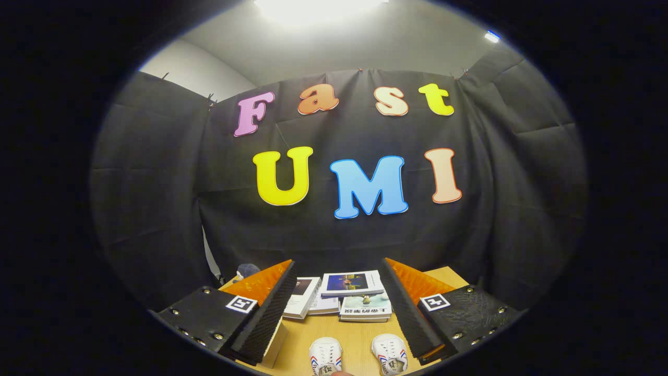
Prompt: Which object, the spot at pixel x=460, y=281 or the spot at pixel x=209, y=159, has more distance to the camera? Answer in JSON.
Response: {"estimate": "spot at pixel x=209, y=159"}

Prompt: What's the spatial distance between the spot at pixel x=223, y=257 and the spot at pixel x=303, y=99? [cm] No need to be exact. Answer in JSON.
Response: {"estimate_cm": 131}

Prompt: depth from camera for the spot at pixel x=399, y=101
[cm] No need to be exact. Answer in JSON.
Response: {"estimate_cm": 79}

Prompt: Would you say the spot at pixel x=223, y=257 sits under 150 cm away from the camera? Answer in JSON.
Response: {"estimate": true}

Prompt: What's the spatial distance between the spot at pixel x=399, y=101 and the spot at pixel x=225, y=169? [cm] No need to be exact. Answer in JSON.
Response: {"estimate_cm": 115}

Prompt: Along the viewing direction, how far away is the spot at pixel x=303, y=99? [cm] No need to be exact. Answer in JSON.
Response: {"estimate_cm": 86}

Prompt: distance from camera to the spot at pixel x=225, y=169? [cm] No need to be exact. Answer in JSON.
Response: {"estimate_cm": 91}

